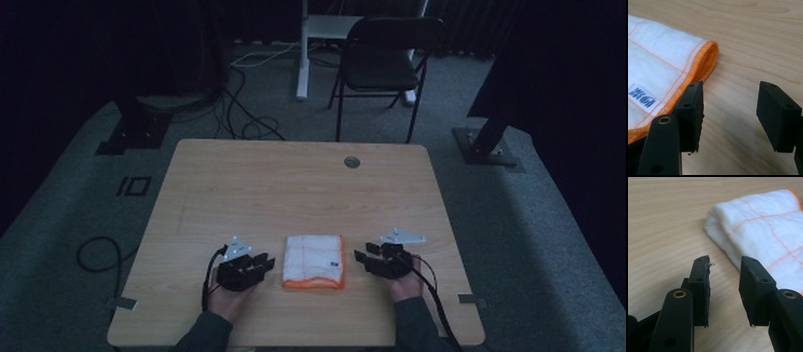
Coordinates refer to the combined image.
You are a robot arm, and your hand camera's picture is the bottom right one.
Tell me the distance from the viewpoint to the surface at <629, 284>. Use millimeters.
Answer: 114 mm or so.
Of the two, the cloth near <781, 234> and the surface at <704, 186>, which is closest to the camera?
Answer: The cloth near <781, 234> is nearer the lens.
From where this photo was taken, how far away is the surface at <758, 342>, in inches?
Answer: 4.6 in.
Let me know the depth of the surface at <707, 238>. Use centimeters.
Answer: 16.2 cm or so.
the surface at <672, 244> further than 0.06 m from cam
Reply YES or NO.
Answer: YES.
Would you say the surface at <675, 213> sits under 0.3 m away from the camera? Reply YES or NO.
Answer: YES.
